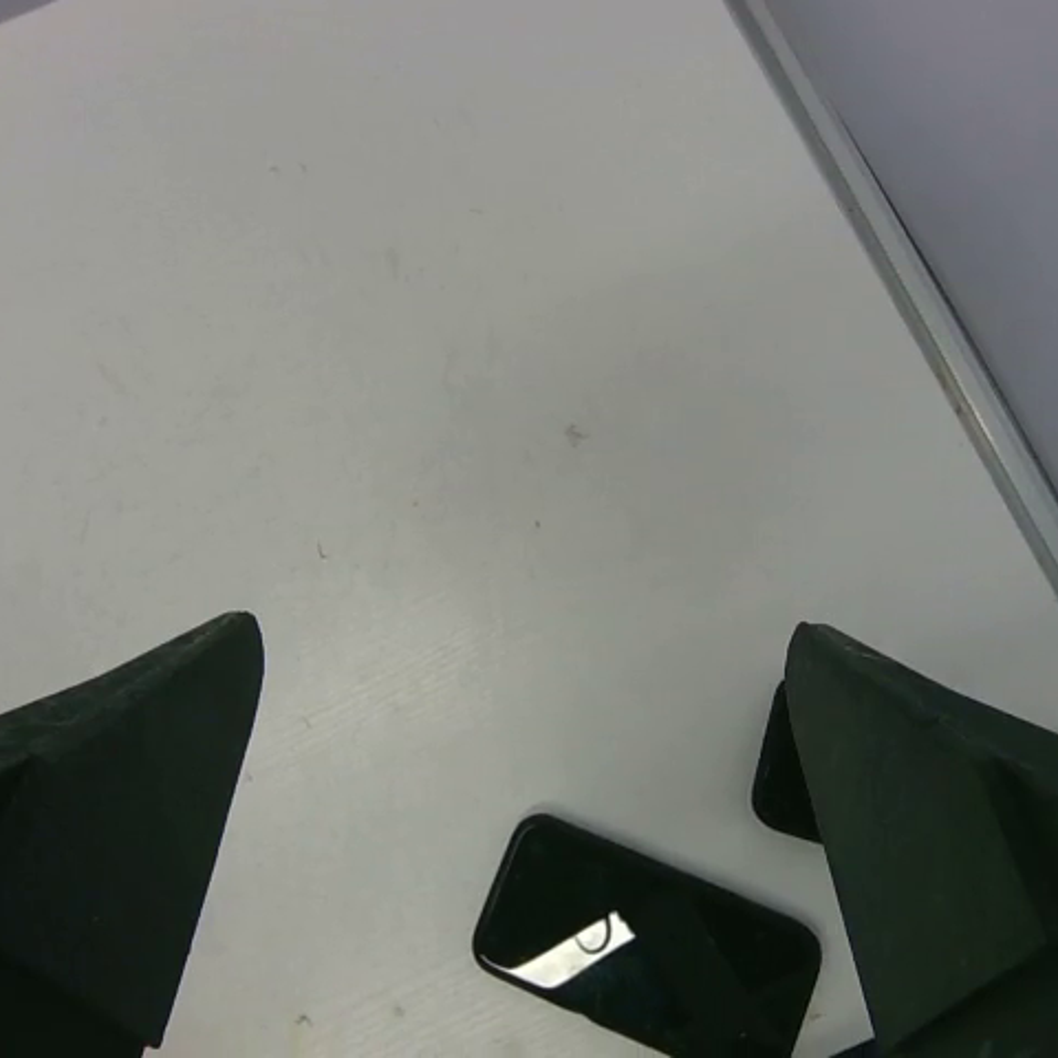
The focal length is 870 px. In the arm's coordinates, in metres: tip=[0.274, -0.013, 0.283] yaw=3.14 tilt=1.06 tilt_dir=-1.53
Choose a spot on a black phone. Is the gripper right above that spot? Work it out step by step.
Black phone: at (668, 959)
Spot straight below the gripper: (573, 674)
Gap right in the image ≈ 0.044 m
Gap up in the image ≈ -0.130 m
Image right, in the arm's axes = (cos(yaw), sin(yaw)) = (cos(3.14), sin(3.14)) = (-1.000, 0.002)
Image up, in the arm's axes = (-sin(yaw), cos(yaw)) = (-0.002, -1.000)
Move = gap right * image right + gap up * image up = 0.044 * (-1.000, 0.002) + (-0.130) * (-0.002, -1.000) = (-0.044, 0.130) m
Goal = tip + move = (0.274, -0.013) + (-0.044, 0.130) = (0.230, 0.117) m
Length of the move = sqrt((-0.044)^2 + 0.130^2) = 0.137 m
Lined up (within 0.02 m)? 0.137 >= 0.02, so no
